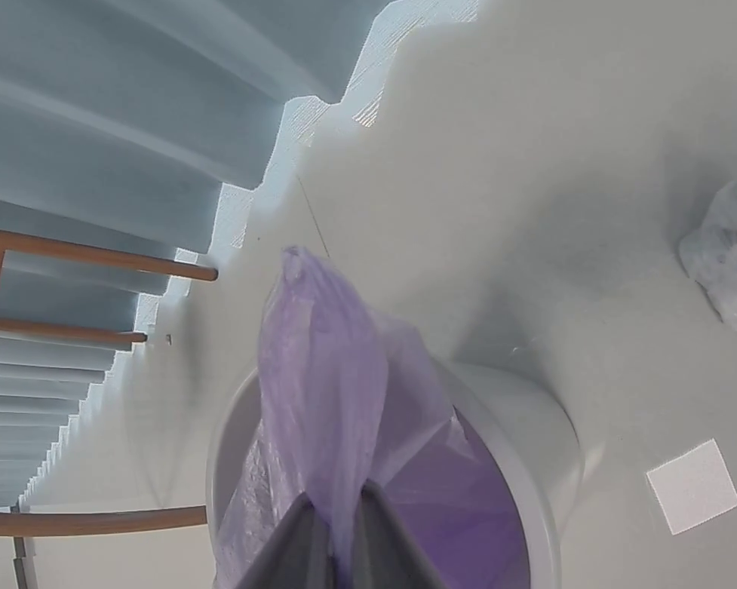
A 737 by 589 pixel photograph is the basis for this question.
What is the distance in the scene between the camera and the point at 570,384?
33.1cm

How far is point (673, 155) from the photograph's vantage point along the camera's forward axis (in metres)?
0.291

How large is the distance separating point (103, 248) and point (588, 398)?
2.220 ft

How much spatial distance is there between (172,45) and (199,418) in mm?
624

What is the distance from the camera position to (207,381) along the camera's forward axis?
2.199 feet

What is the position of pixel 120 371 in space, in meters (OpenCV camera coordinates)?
(-0.670, 0.211, 0.930)

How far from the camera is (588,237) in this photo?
1.115ft

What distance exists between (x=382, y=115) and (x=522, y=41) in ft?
0.645

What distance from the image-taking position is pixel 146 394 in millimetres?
819

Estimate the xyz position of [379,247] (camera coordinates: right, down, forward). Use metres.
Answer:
(0.013, -0.058, 0.484)

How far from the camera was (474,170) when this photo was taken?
0.411 metres

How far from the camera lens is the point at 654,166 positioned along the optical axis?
303 millimetres

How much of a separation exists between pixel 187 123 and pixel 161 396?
581mm

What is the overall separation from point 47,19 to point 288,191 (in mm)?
408

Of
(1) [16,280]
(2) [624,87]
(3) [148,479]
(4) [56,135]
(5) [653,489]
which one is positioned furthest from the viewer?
(3) [148,479]

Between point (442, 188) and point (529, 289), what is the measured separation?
0.152 m

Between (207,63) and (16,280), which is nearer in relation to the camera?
(207,63)

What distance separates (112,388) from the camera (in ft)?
3.156

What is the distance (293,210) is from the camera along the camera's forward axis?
579 mm

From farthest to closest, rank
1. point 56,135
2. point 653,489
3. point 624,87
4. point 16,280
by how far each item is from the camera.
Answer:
1. point 16,280
2. point 56,135
3. point 624,87
4. point 653,489

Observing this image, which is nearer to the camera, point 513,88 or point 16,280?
point 513,88

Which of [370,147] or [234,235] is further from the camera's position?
[234,235]

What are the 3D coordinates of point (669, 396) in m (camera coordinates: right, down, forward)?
(0.250, 0.084, 0.273)
